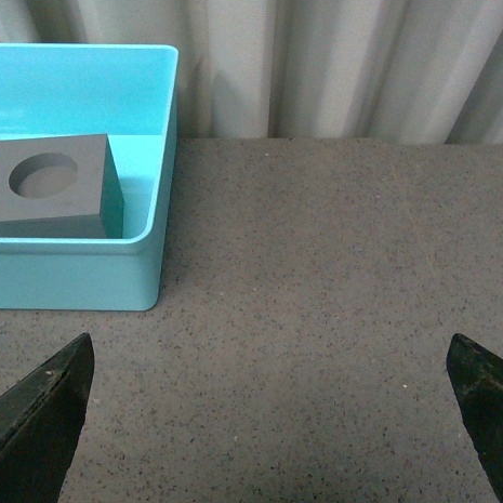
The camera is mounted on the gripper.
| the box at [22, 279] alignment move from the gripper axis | left: 0.150 meters / down: 0.097 meters |
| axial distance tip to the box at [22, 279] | 0.169 meters |
